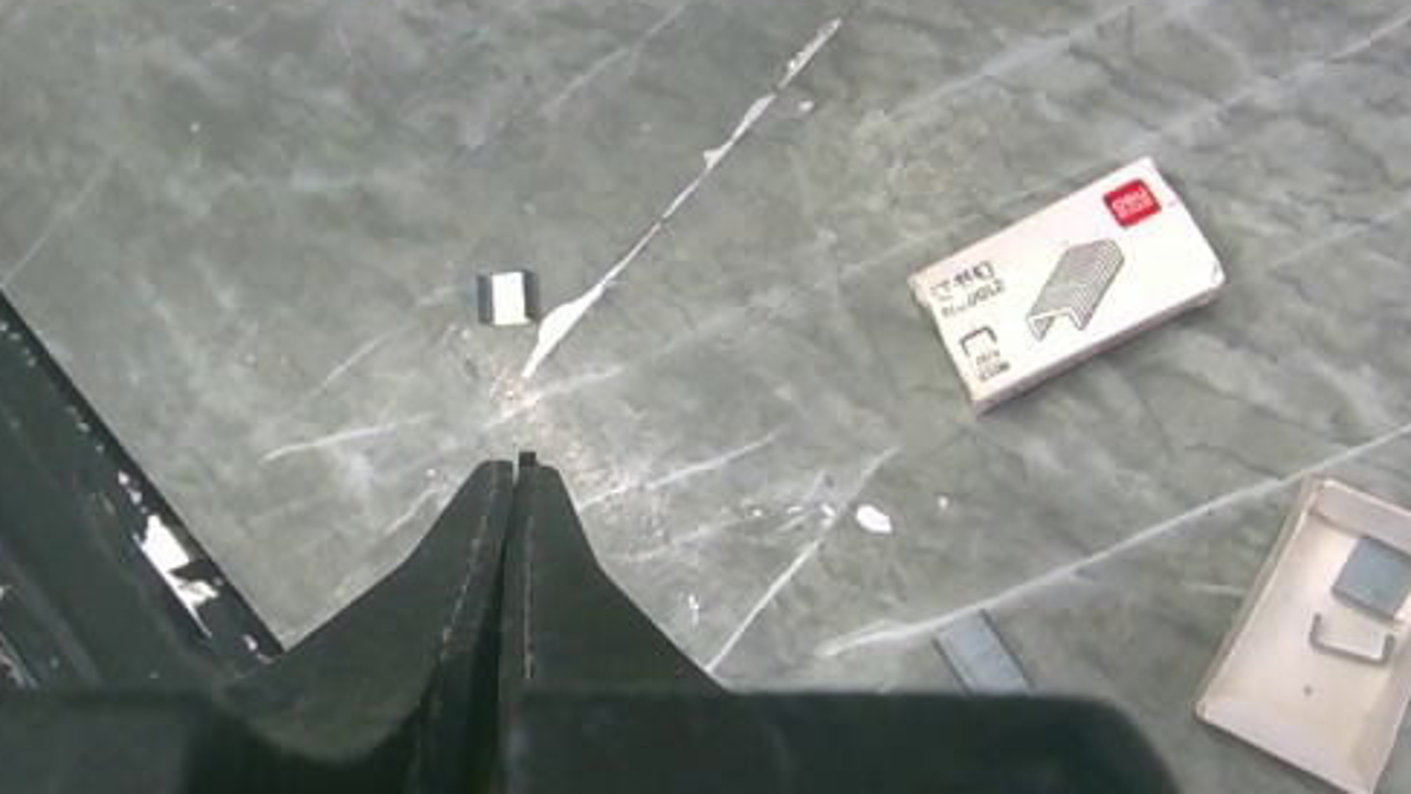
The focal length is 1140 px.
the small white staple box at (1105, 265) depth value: 227 millimeters
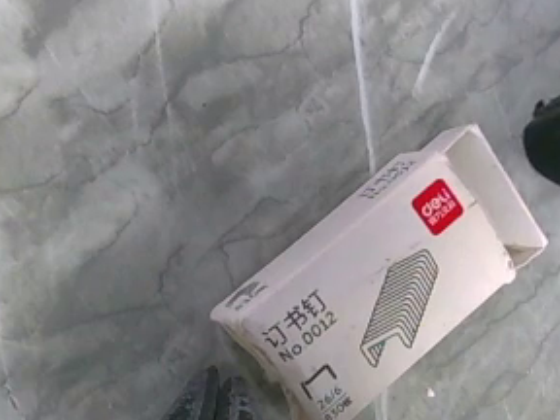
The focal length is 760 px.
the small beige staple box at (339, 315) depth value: 141 millimeters
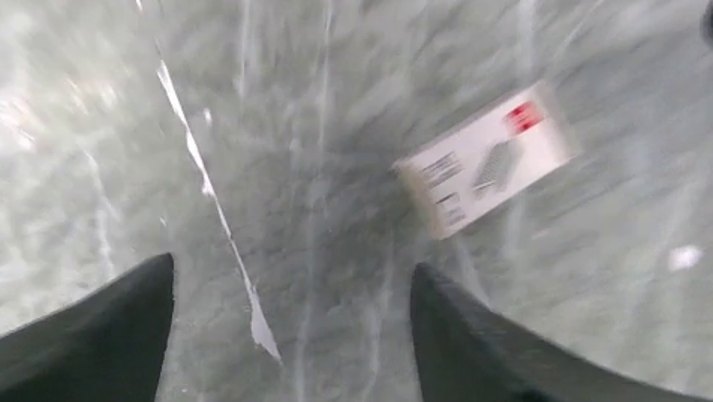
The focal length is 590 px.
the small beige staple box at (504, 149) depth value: 203 millimeters
